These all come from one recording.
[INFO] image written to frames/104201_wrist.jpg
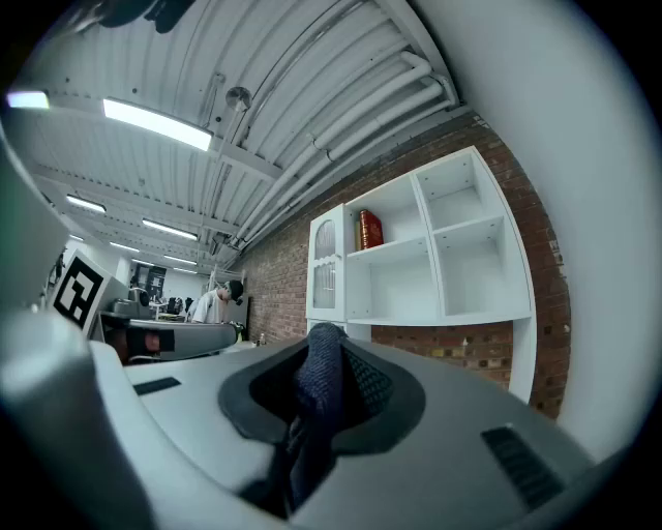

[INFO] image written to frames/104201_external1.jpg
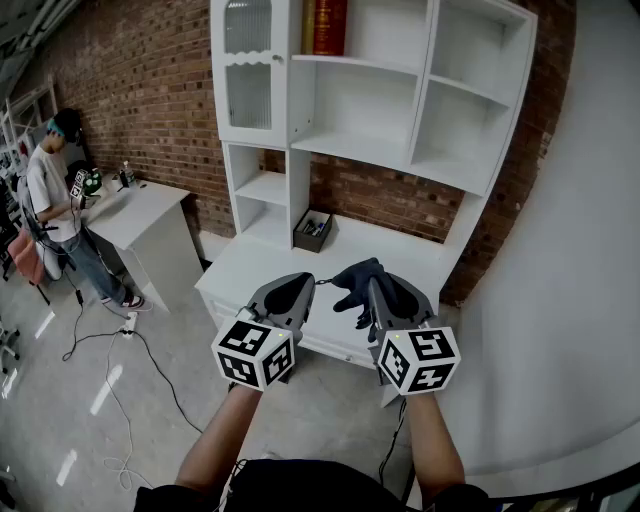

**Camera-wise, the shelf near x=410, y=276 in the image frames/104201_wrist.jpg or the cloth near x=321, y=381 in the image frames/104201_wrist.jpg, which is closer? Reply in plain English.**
Pretty sure it's the cloth.

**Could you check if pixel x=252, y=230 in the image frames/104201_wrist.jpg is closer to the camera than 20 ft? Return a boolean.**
true

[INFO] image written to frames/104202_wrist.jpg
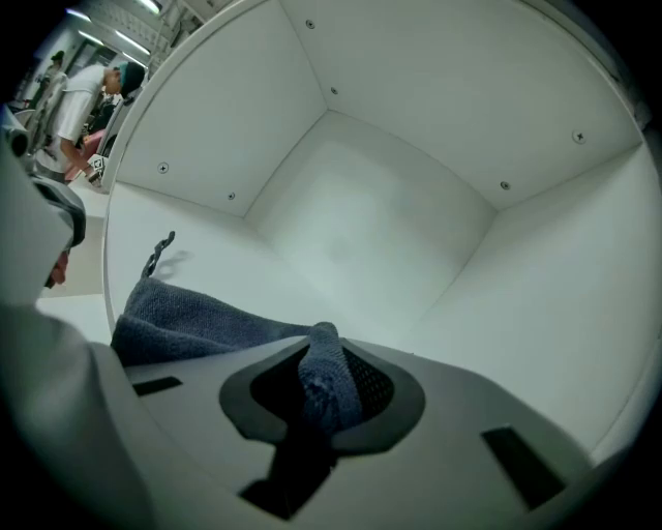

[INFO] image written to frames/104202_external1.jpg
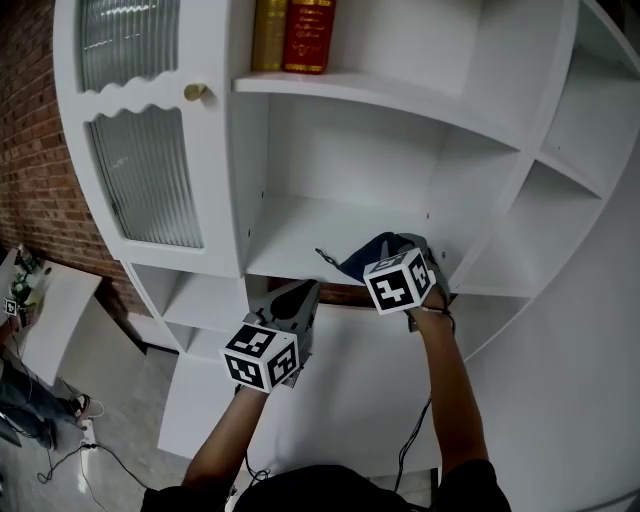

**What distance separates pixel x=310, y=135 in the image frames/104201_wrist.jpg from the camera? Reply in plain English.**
About 4 ft from the camera.

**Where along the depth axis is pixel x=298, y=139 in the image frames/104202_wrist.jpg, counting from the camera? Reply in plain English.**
I'd say 1 ft.

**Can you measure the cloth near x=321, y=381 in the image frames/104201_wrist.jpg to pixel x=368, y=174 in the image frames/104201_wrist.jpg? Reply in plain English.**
approx 5 ft

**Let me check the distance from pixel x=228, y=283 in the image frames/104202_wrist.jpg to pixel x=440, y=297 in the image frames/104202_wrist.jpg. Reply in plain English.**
1 ft

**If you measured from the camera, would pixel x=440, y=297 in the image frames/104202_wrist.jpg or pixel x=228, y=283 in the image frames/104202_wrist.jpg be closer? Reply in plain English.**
The closer one is pixel x=228, y=283 in the image frames/104202_wrist.jpg.

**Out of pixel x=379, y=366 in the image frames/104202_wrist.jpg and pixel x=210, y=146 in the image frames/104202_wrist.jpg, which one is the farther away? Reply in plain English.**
Looks like pixel x=210, y=146 in the image frames/104202_wrist.jpg.

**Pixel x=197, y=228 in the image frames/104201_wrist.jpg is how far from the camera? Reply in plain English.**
9 ft, roughly.

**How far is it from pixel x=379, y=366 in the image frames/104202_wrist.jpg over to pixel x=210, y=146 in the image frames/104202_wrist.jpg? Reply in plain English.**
Approximately 1 ft.

